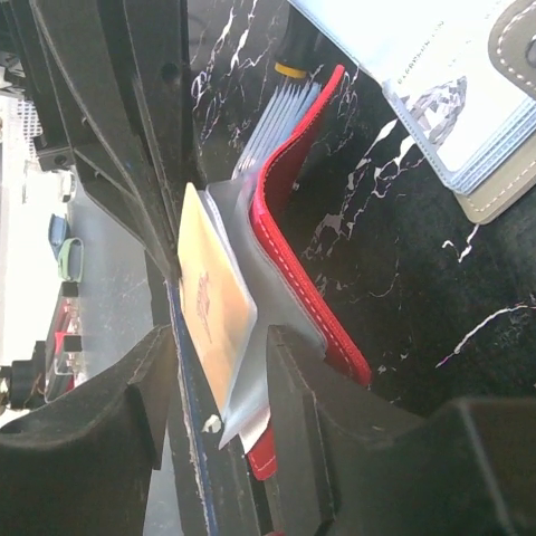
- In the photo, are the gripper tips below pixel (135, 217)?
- Yes.
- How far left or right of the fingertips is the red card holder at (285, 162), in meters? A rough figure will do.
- 0.03 meters right to line up with the red card holder at (285, 162).
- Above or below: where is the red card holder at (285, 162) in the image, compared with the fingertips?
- The red card holder at (285, 162) appears above the fingertips in the image.
